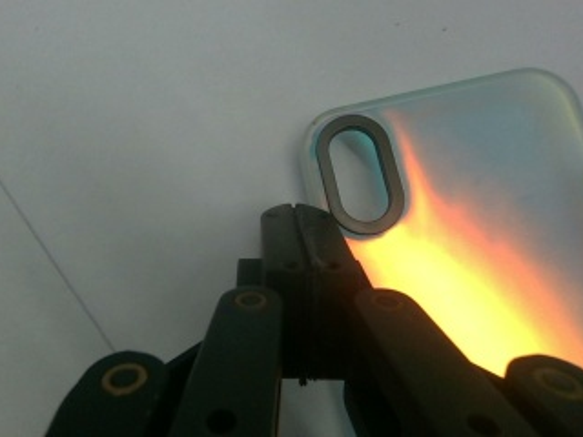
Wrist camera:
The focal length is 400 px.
- camera depth of the translucent phone case @ [490, 226]: 11 cm
- distance from camera to pixel [30, 299]: 11 cm
- direct distance pixel [472, 345]–the translucent phone case @ [490, 226]: 3 cm
- camera depth of pixel [130, 148]: 12 cm
